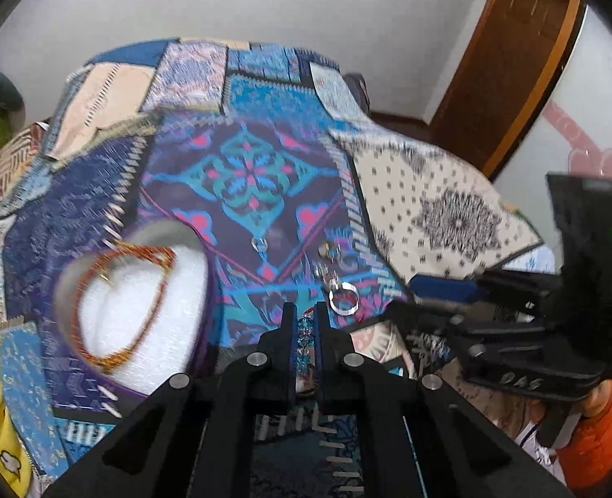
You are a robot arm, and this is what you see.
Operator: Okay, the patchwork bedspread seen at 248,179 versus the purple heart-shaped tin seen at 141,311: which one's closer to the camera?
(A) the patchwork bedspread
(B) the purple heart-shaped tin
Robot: (B) the purple heart-shaped tin
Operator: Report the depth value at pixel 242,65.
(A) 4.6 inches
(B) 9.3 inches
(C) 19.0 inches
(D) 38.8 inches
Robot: (C) 19.0 inches
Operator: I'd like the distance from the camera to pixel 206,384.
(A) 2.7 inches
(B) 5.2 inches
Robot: (A) 2.7 inches
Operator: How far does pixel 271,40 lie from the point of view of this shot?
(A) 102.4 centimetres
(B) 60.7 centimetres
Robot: (A) 102.4 centimetres
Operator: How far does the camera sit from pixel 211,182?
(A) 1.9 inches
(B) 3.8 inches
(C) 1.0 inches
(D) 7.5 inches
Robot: (D) 7.5 inches
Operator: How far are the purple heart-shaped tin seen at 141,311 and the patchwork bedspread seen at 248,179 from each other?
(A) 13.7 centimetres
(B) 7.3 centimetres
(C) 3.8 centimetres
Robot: (A) 13.7 centimetres
